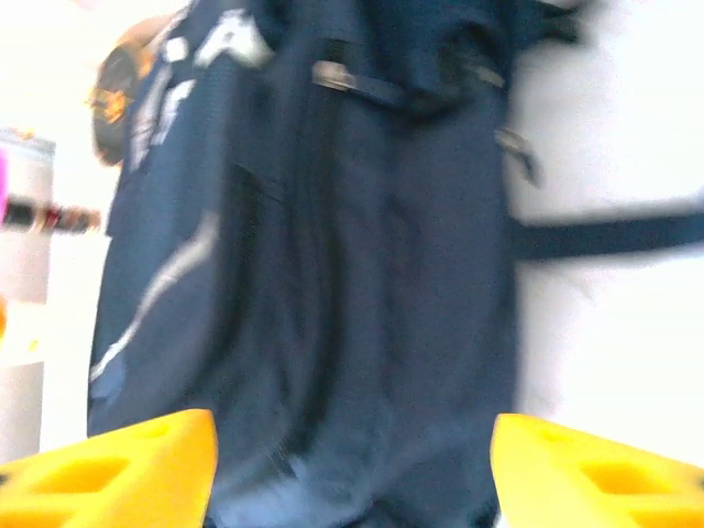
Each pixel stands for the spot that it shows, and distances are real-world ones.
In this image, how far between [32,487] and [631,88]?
0.272 meters

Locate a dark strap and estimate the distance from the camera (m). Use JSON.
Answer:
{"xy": [606, 237], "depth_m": 0.217}

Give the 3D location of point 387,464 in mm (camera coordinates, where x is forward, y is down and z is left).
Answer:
(188, 86, -16)

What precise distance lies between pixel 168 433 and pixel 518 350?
0.158 m

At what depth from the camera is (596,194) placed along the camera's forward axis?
222 millimetres

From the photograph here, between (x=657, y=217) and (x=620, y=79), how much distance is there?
7.5 cm

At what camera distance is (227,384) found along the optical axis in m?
0.169

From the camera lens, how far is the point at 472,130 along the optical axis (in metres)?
0.189

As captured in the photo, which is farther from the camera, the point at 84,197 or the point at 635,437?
the point at 84,197

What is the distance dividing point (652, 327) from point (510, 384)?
0.245 feet

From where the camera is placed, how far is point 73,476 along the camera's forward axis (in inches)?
2.76

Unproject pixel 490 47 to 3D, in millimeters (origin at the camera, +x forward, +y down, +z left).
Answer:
(209, -107, -67)

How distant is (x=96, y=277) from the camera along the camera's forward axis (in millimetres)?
588

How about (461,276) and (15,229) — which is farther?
(15,229)

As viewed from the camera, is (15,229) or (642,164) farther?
(15,229)

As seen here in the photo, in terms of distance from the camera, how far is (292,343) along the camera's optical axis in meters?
0.171

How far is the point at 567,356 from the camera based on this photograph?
0.223 meters

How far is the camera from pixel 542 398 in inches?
9.00
